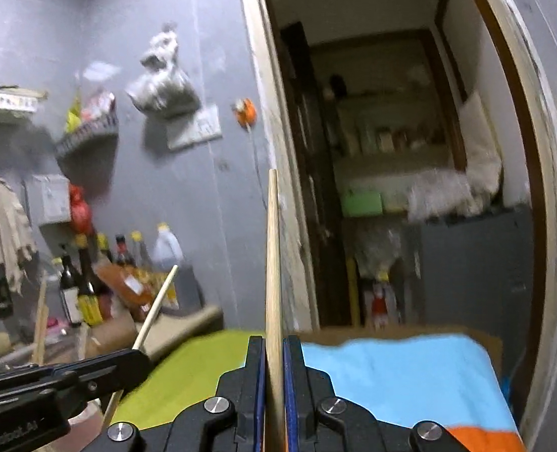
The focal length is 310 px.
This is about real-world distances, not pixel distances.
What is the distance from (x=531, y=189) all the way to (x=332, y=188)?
974 mm

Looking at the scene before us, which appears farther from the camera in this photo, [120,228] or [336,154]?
[336,154]

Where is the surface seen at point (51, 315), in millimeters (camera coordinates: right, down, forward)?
(-742, 270, 785)

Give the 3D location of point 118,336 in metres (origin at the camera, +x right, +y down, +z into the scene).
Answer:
(-0.310, 0.207, 0.514)

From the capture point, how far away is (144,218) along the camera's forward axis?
0.905m

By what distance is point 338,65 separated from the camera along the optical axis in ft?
6.336

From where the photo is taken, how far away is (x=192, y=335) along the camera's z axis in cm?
72.2

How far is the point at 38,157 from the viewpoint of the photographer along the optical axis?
81.8cm

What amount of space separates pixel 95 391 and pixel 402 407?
30.7 cm

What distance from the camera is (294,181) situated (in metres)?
0.781

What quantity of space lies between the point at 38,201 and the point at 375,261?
182.4cm

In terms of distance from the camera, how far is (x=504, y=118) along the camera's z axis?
1.020m

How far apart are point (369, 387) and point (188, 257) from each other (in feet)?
2.165

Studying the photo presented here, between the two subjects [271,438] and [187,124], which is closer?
[271,438]

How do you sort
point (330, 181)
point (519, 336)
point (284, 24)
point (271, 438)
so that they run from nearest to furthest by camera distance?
point (271, 438), point (519, 336), point (330, 181), point (284, 24)

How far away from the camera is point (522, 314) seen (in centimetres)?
89.3

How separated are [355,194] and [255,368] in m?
1.855

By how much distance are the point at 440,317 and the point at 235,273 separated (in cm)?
75.5

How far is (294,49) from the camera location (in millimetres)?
1503

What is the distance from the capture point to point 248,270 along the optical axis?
2.662 feet

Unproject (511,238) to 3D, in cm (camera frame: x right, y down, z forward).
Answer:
(85.2, 1.7, 90.3)

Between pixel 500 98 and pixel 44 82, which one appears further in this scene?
pixel 500 98

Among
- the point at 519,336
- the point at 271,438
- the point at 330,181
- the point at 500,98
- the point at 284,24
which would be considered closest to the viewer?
the point at 271,438
